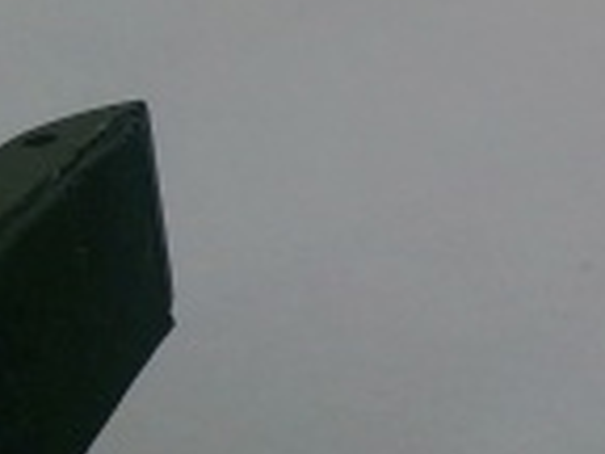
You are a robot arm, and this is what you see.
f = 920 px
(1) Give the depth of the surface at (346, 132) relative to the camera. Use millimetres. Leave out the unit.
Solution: 233
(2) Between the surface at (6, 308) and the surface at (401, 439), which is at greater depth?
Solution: surface at (401, 439)
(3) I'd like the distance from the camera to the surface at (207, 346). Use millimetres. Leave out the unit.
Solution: 188
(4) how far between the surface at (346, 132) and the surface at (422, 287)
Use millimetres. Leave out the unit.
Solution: 56
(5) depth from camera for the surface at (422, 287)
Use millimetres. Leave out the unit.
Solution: 193
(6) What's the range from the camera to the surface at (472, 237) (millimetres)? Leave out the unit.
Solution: 202
